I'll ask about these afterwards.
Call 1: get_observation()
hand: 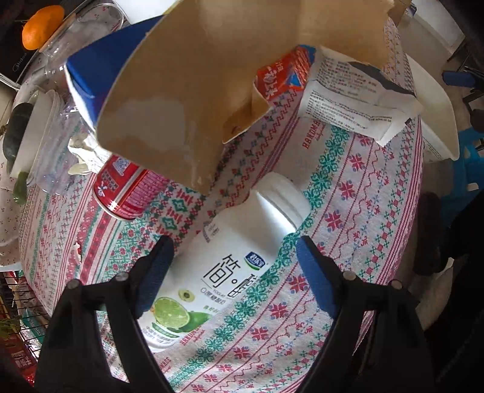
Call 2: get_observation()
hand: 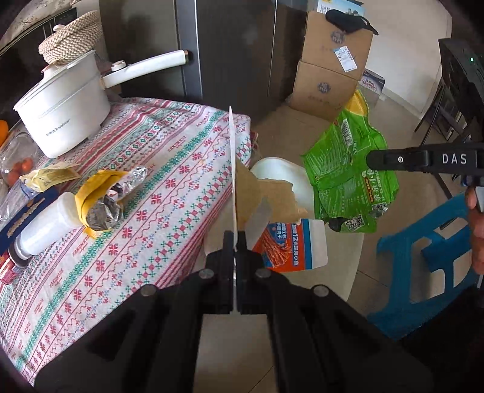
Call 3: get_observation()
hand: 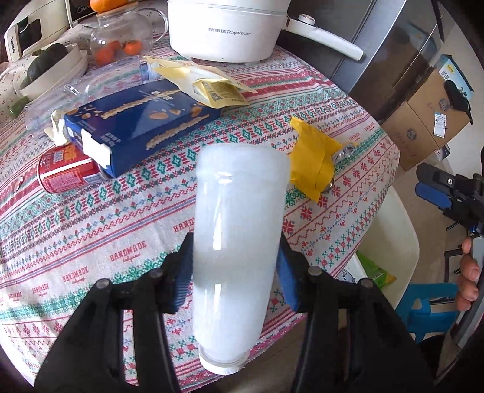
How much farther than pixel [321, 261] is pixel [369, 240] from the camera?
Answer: Depth difference is 9.5 inches.
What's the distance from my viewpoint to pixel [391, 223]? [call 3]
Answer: I'd say 13.5 inches.
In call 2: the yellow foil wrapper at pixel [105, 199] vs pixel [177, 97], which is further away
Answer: Farther: pixel [177, 97]
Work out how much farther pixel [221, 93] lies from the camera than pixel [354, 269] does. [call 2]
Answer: 11.2 inches, approximately.
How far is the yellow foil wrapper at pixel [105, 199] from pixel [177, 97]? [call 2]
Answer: It comes to 17.0 inches.
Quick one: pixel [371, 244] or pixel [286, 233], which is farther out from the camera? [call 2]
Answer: Pixel [371, 244] is the more distant one.
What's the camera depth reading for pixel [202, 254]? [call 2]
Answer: The depth is 9.3 inches.
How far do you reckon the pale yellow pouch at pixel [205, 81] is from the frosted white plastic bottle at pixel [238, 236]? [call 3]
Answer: Around 7.5 inches, point to point.
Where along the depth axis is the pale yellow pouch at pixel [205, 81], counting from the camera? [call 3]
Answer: That's 7.6 inches.
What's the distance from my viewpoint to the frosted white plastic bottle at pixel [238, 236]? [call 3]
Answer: Estimated at 3.5 inches.
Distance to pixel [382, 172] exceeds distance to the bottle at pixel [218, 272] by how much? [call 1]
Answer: Looks like 1.4 inches.
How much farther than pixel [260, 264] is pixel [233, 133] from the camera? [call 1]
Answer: Pixel [233, 133] is 1.3 inches farther back.
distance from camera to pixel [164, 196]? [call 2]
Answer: 8.8 inches from the camera.
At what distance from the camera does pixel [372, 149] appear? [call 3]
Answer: About 10.4 inches.
